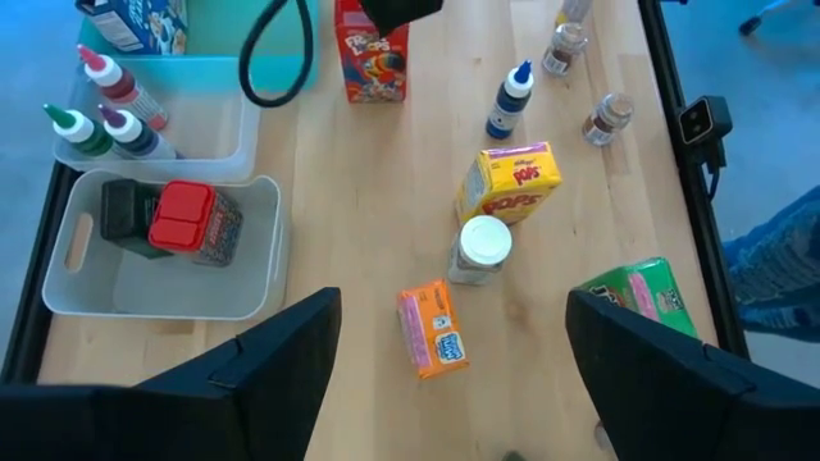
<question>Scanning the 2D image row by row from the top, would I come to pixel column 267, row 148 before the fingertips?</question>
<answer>Yes.</answer>
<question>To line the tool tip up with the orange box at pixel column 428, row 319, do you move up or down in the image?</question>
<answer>Down.</answer>
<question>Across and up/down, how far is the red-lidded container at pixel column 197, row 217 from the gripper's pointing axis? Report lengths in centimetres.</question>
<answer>20.9 cm to the left, then 5.8 cm down.</answer>
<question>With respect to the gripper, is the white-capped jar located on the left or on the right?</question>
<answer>Right.</answer>
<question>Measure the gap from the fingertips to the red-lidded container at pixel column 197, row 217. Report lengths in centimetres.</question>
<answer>34.2 cm.</answer>
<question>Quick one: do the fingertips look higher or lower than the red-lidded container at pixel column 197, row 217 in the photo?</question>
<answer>Lower.</answer>
